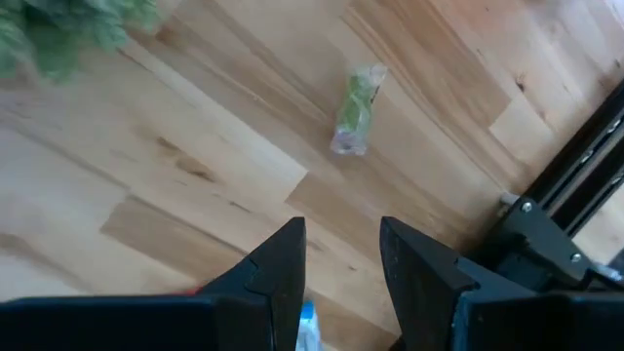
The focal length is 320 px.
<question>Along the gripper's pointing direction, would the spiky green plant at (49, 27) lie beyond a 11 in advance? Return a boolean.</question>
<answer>false</answer>
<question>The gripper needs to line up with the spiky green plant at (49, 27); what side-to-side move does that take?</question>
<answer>left: 17.8 cm</answer>
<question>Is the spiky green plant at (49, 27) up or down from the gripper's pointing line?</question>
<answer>up</answer>
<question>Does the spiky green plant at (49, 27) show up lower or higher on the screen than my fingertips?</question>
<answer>higher</answer>
